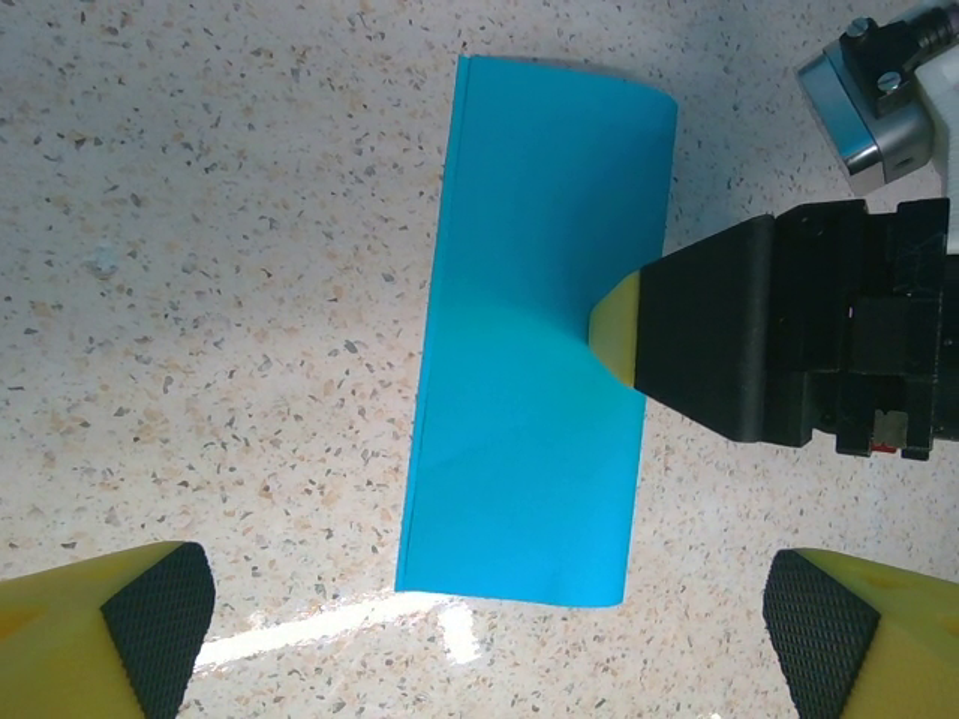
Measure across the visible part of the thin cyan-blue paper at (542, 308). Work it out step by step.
Actual size ≈ 20.5 cm
Endpoints: (508, 598), (571, 71)
Size in the image = √((571 - 508)² + (598 - 71)²) = 531 px
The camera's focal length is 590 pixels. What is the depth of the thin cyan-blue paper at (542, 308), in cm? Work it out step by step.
Depth = focal length · actual size / size in the image = 590 · 20.5 / 531 = 22.8 cm
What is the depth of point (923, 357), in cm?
13.4
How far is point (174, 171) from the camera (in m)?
0.165
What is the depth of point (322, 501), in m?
0.188
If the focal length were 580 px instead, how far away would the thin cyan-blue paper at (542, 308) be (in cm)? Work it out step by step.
Depth = focal length · actual size / size in the image = 580 · 20.5 / 531 = 22.4 cm
